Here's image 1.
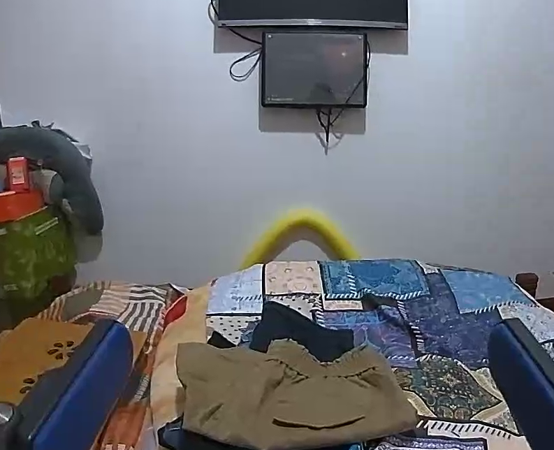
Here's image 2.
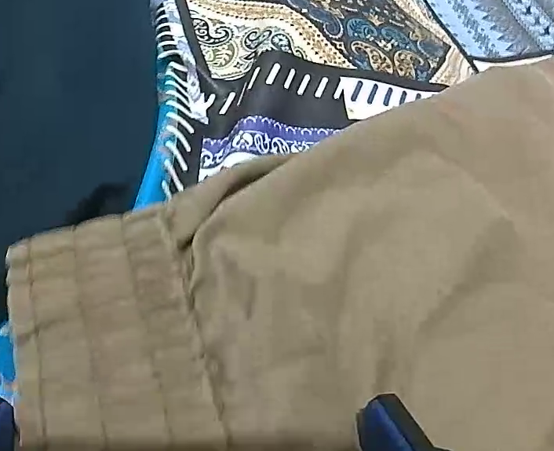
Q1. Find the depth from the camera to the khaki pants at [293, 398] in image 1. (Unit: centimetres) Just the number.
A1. 55

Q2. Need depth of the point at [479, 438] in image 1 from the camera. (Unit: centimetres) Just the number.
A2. 48

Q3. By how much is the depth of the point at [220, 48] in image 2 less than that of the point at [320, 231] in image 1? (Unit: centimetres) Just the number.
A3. 148

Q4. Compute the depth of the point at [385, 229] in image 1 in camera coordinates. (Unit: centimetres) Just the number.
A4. 174

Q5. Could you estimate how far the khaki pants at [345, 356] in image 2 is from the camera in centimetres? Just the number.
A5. 12

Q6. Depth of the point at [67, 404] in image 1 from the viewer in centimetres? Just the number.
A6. 9

